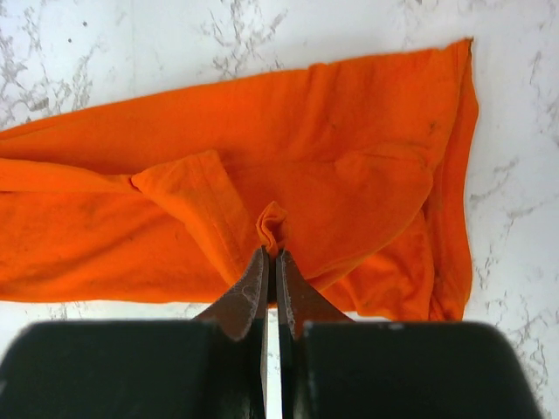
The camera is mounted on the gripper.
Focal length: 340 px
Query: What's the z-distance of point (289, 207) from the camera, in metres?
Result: 0.262 m.
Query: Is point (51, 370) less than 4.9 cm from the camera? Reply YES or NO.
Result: YES.
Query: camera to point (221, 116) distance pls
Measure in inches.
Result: 10.9 in.
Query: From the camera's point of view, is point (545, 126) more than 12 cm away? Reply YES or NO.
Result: YES.
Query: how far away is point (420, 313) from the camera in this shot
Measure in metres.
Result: 0.234 m.
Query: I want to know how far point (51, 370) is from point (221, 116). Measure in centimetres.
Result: 26.4 cm.
